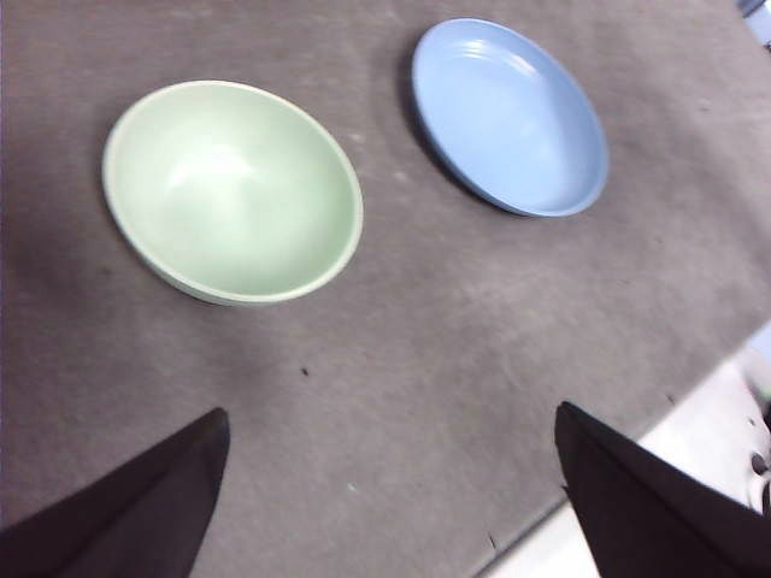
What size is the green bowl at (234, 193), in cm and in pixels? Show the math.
Real size ~ 13.9 cm
Edge pixels: (105, 192), (360, 192)
Apparent size = 360 - 105 = 255 px
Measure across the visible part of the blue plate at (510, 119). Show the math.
Real size ~ 20.5 cm
Edge pixels: (427, 31), (588, 205)
Apparent size = sqrt((588 - 427)**2 + (205 - 31)**2) = 237 px
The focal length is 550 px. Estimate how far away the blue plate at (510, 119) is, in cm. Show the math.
Distance = focal length * real size / apparent size = 550 * 20.5 / 237 = 47.6 cm
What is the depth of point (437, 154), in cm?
45.6
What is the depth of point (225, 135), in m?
0.343
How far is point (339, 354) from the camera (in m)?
0.352
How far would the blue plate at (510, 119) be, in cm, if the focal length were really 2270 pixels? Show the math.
Distance = focal length * real size / apparent size = 2270 * 20.5 / 237 = 196.4 cm
